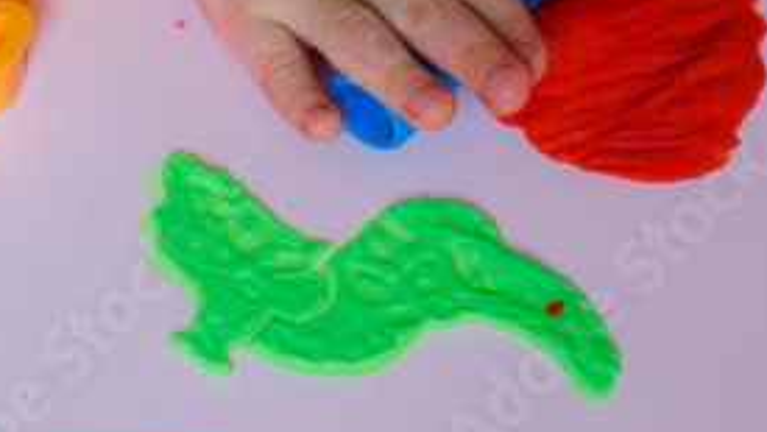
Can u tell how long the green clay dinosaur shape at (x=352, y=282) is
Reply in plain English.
Estimated 11.5 cm.
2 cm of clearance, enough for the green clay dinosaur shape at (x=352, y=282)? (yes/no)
no
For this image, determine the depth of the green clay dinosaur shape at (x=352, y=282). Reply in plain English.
Looks like 61.2 cm.
